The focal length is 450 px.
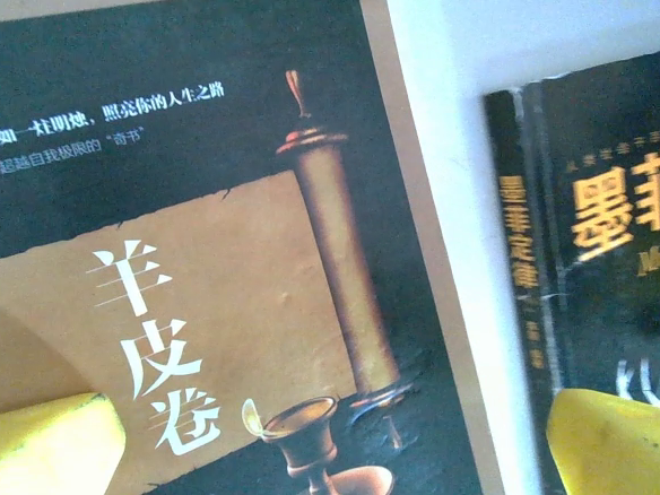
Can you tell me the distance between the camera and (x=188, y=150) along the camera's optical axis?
100 millimetres

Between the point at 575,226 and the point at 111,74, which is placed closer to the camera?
the point at 111,74

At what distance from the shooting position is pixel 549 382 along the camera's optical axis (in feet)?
0.504

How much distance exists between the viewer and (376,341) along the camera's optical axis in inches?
4.95

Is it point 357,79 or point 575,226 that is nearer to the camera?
point 357,79

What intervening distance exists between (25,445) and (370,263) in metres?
0.084

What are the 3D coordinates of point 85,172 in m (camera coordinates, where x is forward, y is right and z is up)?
(0.092, -0.052, 0.016)

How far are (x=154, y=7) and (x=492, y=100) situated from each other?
0.097 metres

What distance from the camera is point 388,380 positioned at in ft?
0.424

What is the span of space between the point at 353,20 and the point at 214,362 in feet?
0.302

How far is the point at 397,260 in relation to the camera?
0.126 meters

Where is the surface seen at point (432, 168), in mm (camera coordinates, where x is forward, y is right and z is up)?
(133, 30, 23)

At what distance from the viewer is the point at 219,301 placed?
0.333 feet

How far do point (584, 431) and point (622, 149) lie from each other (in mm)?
106

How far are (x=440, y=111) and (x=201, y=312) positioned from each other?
3.49 inches

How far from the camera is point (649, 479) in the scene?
0.067 m

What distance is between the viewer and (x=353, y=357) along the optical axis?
12.2 centimetres

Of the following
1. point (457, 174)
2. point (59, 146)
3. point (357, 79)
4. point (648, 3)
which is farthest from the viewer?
point (648, 3)

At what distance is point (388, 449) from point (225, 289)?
2.82 inches

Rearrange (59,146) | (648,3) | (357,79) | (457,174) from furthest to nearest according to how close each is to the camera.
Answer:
1. (648,3)
2. (457,174)
3. (357,79)
4. (59,146)

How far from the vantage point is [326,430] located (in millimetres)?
119

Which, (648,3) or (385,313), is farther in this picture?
(648,3)

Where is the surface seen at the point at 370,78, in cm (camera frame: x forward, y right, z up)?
(11.8, 1.1, 4.5)
